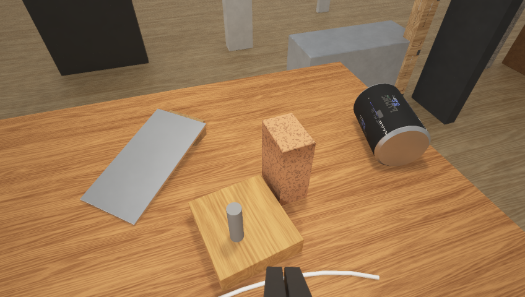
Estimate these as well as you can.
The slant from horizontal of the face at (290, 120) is 0°.
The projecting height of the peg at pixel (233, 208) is 5.0cm.
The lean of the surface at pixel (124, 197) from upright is 79°.
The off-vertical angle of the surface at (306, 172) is 0°.
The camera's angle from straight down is 46°.
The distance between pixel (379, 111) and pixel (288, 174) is 17.3cm.
